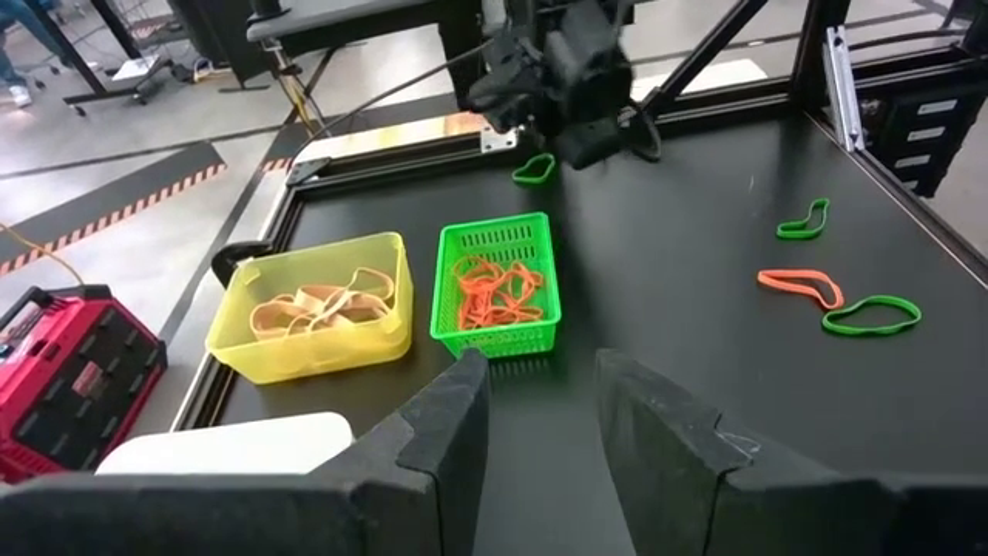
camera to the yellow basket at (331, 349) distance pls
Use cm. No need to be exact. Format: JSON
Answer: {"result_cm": 47}
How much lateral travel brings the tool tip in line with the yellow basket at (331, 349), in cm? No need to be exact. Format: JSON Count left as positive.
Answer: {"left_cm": 17}
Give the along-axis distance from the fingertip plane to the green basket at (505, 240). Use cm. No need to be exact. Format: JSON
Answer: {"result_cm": 43}
